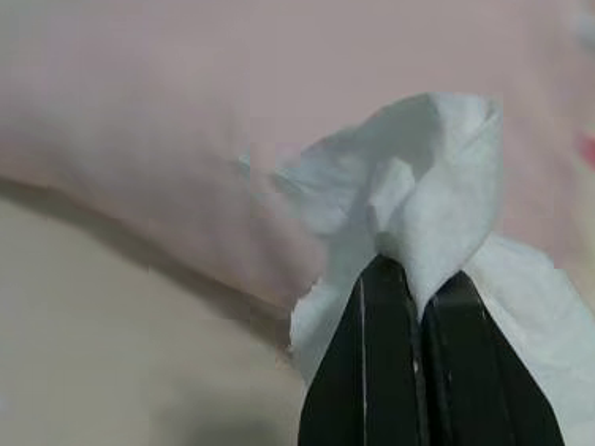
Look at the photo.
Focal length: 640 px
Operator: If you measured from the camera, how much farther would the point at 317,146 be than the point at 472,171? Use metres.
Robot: 0.043 m
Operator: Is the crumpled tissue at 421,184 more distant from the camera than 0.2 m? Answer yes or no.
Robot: no
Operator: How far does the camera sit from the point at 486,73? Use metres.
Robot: 0.350 m
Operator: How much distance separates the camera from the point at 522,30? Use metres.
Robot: 0.372 m
